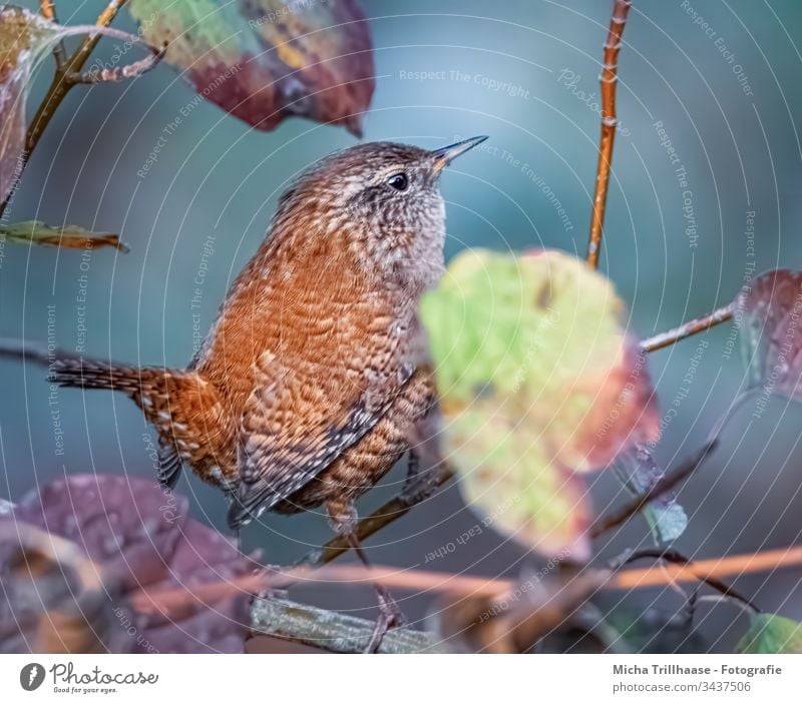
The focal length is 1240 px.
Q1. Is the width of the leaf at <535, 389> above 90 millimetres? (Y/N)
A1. N

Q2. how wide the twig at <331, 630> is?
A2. 7 millimetres

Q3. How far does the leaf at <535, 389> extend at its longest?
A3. 54 millimetres

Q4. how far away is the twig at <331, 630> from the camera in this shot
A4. 223 millimetres

